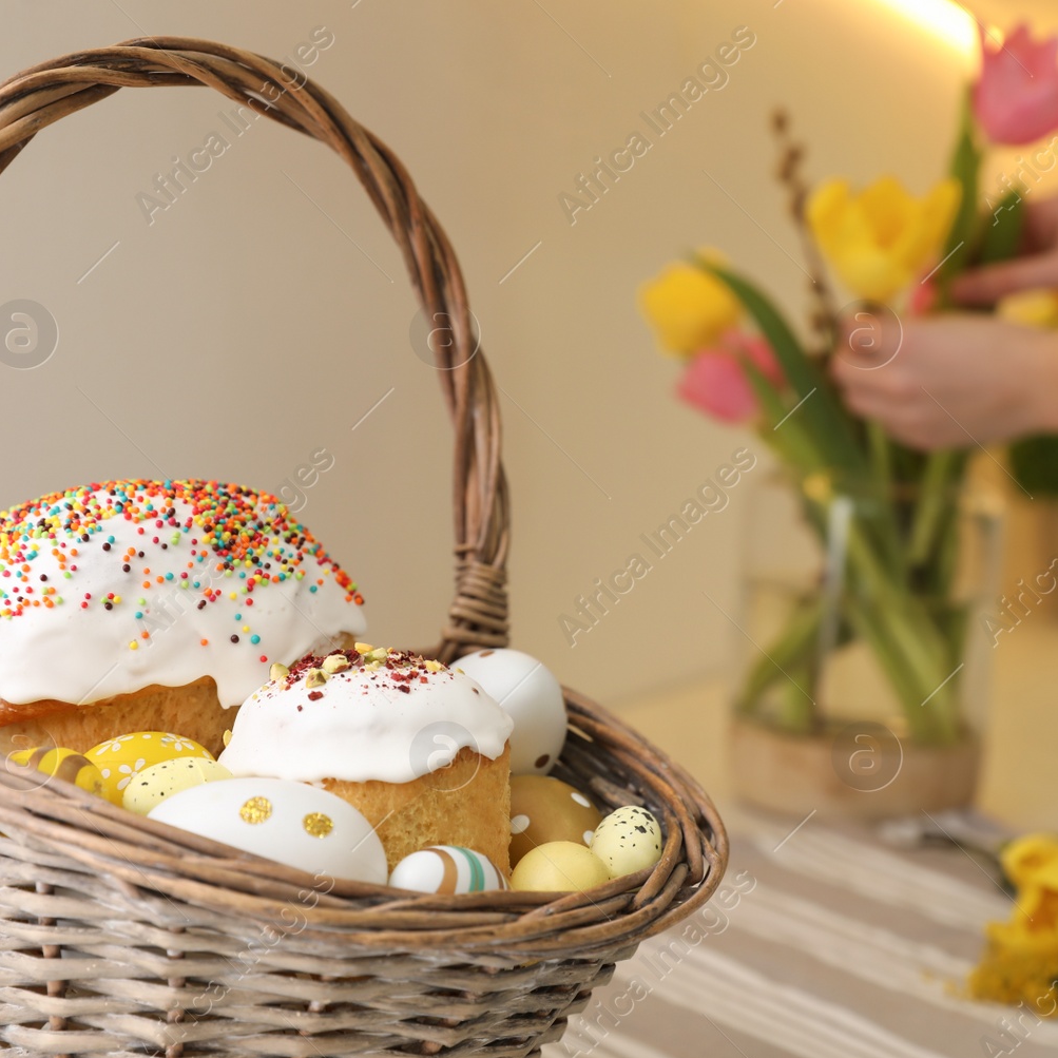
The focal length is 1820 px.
Query: Could you estimate how far the surface at 323,903 is from the camera, in centimeters?
Result: 45 cm
Query: Depth to the yellow egg at 138,758, please. (Unit: centimeters)
Result: 53 cm
Query: Range to the striped egg at 447,871, in centimeters?
Result: 49 cm
Query: Distance from the easter cake with white glaze at 127,615 to the striped egg at 447,871, in centimeters?
Result: 14 cm
Query: How far into the scene is the easter cake with white glaze at 127,615, counting from the camera, in centimeters?
Result: 55 cm
Query: Using depth, how far is the dyed egg at 282,826 from the yellow egg at 138,758, in centimeters?
Result: 8 cm
